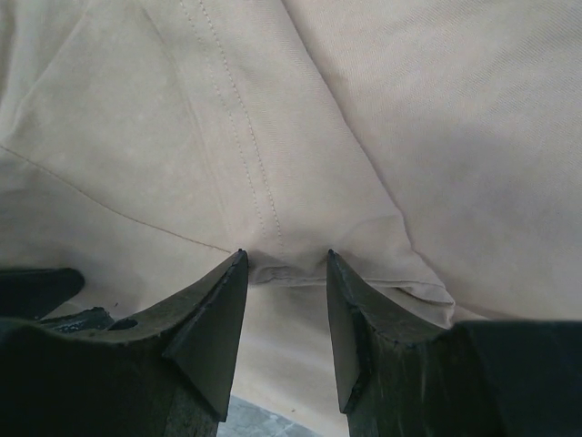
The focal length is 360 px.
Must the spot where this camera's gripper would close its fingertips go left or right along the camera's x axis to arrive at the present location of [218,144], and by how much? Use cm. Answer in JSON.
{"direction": "left", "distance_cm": 3.0}

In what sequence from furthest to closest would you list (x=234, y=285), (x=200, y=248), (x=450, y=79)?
1. (x=200, y=248)
2. (x=450, y=79)
3. (x=234, y=285)

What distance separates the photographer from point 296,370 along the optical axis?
0.595 feet

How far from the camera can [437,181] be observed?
15.1 cm

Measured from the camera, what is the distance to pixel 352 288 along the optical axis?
102 mm

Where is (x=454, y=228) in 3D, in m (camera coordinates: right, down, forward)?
(0.068, 0.005, 0.155)

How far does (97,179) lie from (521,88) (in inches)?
7.52

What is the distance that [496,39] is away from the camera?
135 mm

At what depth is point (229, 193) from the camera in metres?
0.163

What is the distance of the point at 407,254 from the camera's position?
15.6 centimetres

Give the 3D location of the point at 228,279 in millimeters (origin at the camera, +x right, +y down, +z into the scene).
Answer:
(-22, 20, 113)

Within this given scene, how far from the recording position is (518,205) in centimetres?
15.0

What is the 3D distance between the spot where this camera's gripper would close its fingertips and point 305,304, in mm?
33

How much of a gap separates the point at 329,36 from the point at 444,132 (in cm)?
6.1

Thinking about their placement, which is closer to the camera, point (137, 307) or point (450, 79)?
point (450, 79)

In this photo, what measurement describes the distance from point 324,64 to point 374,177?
2.01 inches

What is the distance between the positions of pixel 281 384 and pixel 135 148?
0.452ft

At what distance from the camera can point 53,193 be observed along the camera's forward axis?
0.178m

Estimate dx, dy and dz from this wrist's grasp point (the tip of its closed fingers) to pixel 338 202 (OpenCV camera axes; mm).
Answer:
(23, -24, 3)

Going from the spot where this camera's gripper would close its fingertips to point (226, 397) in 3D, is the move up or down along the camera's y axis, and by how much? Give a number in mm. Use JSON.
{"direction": "down", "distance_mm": 38}

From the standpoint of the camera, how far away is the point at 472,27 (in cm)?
13.6

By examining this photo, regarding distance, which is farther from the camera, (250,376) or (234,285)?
(250,376)

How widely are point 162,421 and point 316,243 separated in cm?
10.1

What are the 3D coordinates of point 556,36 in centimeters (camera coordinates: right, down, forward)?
(9.7, -6.7, 13.3)

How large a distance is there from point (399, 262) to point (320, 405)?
0.090 metres

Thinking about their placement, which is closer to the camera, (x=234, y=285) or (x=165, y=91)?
(x=234, y=285)

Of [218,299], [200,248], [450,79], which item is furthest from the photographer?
[200,248]
